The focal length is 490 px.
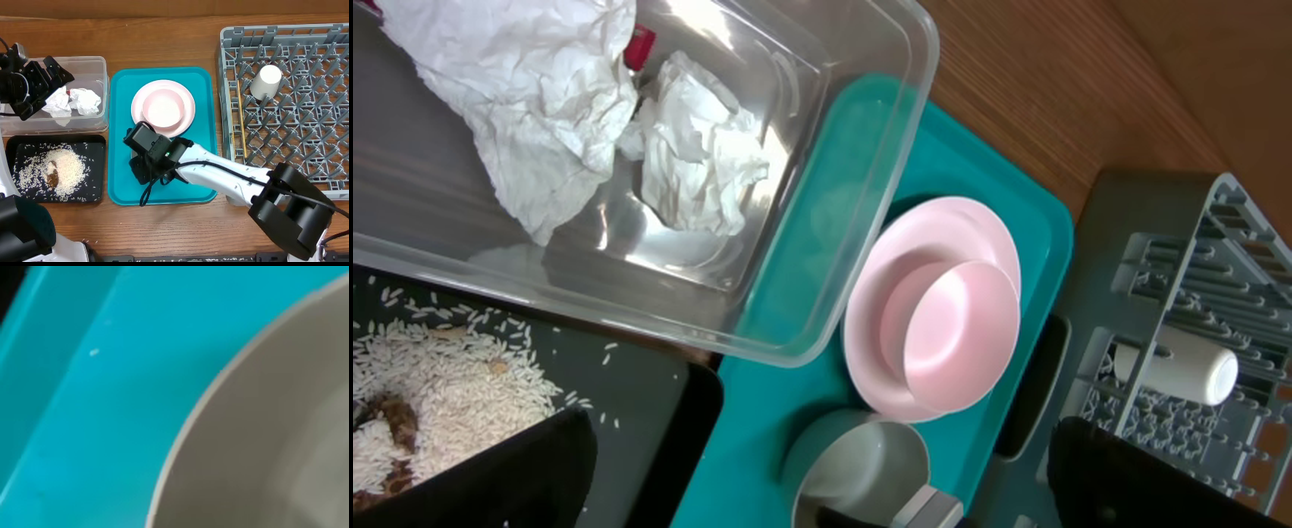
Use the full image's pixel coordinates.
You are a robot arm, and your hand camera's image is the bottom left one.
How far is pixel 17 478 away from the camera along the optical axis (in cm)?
15.6

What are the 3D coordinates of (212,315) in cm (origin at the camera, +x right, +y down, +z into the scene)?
(1.1, -2.2, 13.4)

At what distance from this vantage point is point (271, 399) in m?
0.096

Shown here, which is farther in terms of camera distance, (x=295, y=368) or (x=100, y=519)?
(x=100, y=519)

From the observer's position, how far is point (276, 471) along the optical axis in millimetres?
104

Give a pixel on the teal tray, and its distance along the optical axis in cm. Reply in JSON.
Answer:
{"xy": [54, 449], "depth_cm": 15.1}

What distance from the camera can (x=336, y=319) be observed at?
8.8cm

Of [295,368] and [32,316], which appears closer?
[295,368]

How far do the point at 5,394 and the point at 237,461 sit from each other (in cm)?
7.8

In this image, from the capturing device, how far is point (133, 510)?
0.141 meters

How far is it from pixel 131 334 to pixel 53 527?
0.063 meters

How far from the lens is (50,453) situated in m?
0.151

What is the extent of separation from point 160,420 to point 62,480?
37mm

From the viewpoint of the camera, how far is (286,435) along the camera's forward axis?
102mm

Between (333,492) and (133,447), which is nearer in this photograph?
(333,492)

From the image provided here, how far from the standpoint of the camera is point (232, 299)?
13.2 cm

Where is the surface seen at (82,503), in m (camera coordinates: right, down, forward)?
(-0.028, 0.032, 0.147)

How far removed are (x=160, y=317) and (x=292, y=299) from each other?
37 millimetres
